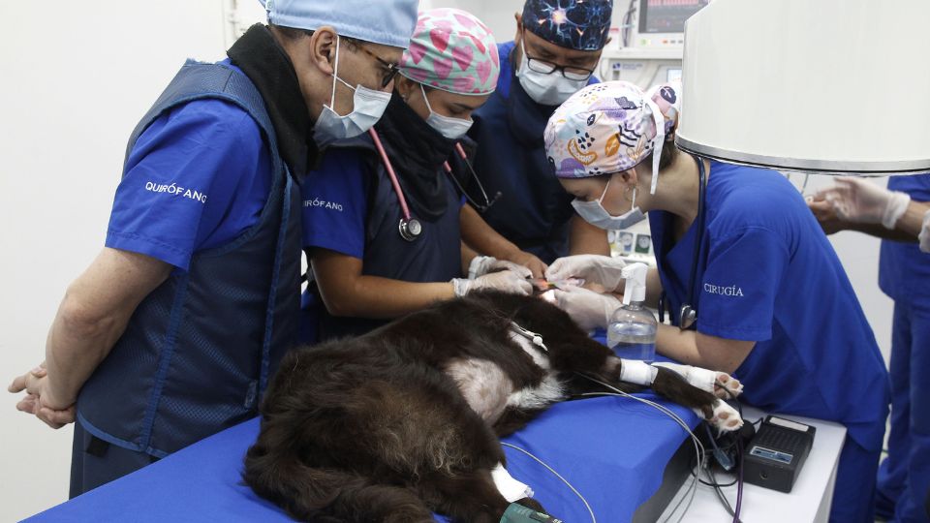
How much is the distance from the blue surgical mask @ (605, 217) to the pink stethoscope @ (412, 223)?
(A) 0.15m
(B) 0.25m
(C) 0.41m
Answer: (C)
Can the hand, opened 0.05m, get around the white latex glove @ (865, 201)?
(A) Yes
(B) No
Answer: (B)
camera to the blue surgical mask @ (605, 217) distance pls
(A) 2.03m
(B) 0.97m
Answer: (A)
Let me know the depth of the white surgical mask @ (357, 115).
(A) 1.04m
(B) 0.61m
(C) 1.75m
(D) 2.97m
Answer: (C)
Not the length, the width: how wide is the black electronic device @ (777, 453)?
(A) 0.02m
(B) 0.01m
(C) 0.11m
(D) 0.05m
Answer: (C)
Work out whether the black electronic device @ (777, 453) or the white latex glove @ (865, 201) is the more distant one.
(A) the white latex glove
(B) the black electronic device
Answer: (A)
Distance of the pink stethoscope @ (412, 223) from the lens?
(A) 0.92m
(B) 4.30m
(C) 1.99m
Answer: (C)
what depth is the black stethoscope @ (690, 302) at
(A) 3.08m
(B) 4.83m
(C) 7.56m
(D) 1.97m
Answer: (D)
